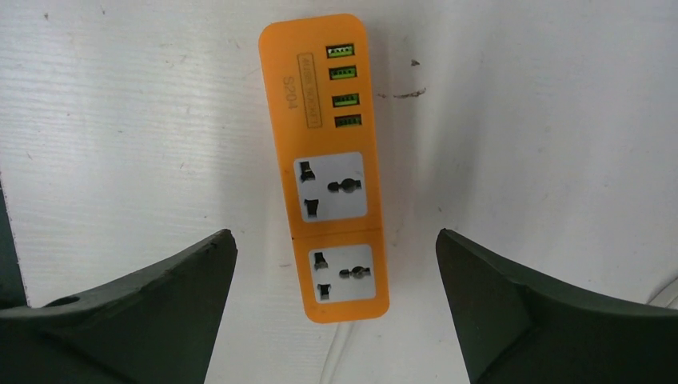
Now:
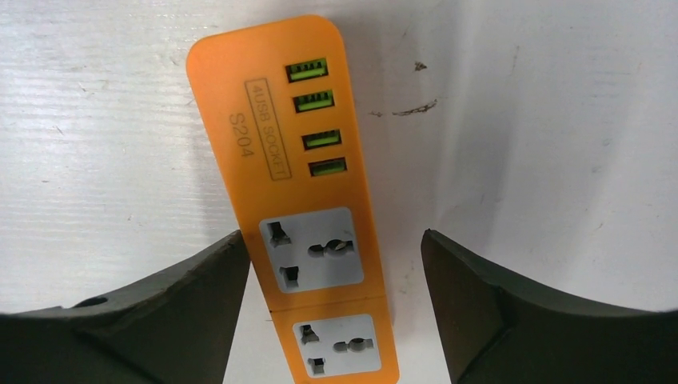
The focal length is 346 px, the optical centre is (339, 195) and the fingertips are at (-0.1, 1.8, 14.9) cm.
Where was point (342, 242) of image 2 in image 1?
[353, 181]
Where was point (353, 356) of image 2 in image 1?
[354, 283]
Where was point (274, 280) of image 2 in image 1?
[299, 210]
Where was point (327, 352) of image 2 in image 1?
[333, 278]
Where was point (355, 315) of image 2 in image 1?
[358, 245]
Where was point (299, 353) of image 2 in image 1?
[311, 278]
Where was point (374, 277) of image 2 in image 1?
[375, 211]
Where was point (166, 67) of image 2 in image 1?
[231, 49]
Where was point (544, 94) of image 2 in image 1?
[501, 89]
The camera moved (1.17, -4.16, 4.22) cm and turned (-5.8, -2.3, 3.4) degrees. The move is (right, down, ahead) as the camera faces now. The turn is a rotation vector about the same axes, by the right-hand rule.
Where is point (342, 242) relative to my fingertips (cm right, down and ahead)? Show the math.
Match in image 1: (353, 181)
Lens distortion: small
Without the rotation = (353, 181) rotated by (5.8, 2.3, -3.4) degrees = (365, 144)
Shift in y = 144 - 242 = -98 px
Pixels from centre = 144 - 195 = -51 px
Depth = (focal length × move down - pixels from centre × move ahead) / shift = (346 × (-4.16) - (-51) × 4.22) / (-98) = (-1439.36 - (-215.22)) / (-98) = -1224.14 / (-98) = 12.5 cm
Right of the camera = (x - centre x) × depth / focal length = (342 - 339) × 12.5 / 346 = 0.1 cm
Down from the camera = (y - centre y) × depth / focal length = (242 - 195) × 12.5 / 346 = 1.7 cm
Offset = (right, down, depth) - fingertips = (0.1, 1.7, 12.5) - (-0.1, 1.8, 14.9) = (0.2, -0.1, -2.4) cm
Between the fingers? no
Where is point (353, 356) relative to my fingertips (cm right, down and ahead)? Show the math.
Match in image 1: (354, 283)
Lens distortion: small
Without the rotation = (354, 283) rotated by (5.8, 2.3, -3.4) degrees = (372, 245)
Shift in y = 245 - 356 = -111 px
Pixels from centre = 245 - 195 = 50 px
Depth = (focal length × move down - pixels from centre × move ahead) / shift = (346 × (-4.16) - 50 × 4.22) / (-111) = (-1439.36 - 211) / (-111) = -1650.36 / (-111) = 14.9 cm
Right of the camera = (x - centre x) × depth / focal length = (353 - 339) × 14.9 / 346 = 0.6 cm
Down from the camera = (y - centre y) × depth / focal length = (356 - 195) × 14.9 / 346 = 6.9 cm
Offset = (right, down, depth) - fingertips = (0.6, 6.9, 14.9) - (-0.1, 1.8, 14.9) = (0.7, 5.1, 0.0) cm
Between the fingers? no
